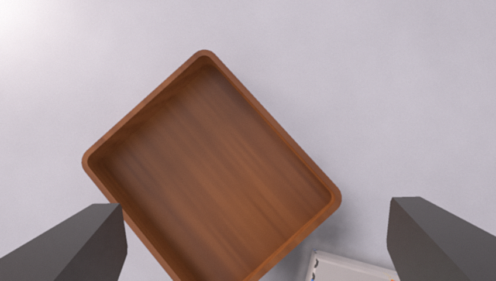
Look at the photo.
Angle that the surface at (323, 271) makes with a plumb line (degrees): 90°
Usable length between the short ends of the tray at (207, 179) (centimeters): 8.9 centimetres
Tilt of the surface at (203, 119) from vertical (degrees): 90°
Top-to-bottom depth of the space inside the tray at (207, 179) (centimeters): 1.8 centimetres
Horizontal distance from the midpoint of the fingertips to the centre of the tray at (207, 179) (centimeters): 3.1 centimetres
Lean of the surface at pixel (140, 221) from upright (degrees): 0°
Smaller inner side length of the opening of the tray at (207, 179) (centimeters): 7.5 centimetres
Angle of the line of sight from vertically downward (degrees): 8°
